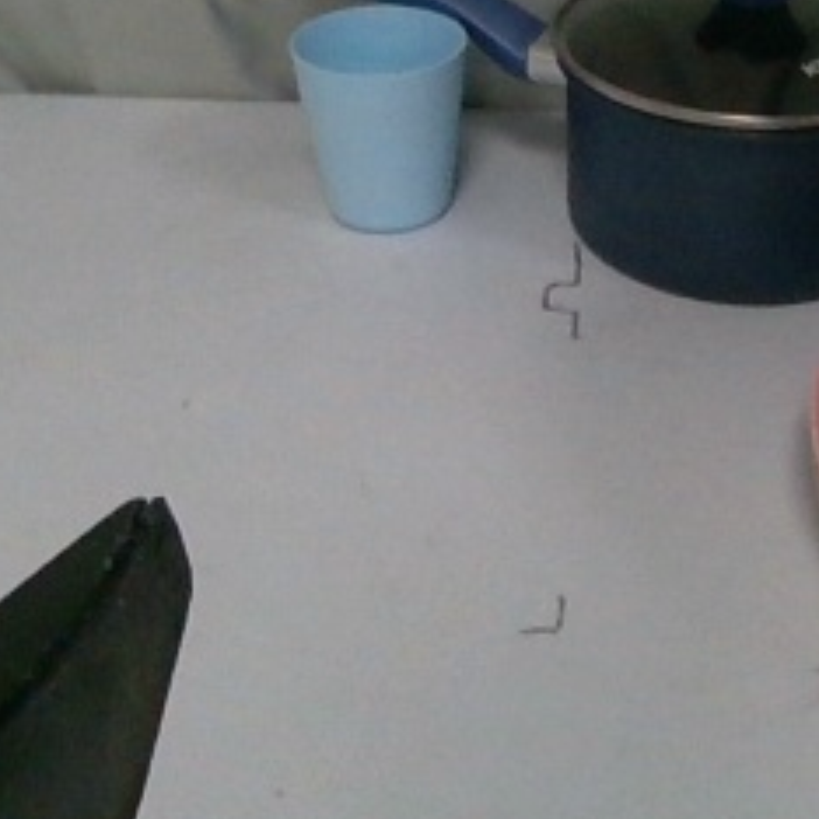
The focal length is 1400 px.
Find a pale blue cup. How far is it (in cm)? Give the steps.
Pixel: (376, 68)
Endpoints: (378, 5), (378, 229)
Apparent size = 229 - 5 = 224 px
Physical size ≈ 10.2 cm
Distance from the camera = focal length × physical size / apparent size = 1400 × 10.2 / 224 = 63.7 cm
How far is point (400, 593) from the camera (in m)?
0.437
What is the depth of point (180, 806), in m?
0.370
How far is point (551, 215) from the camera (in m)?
0.641
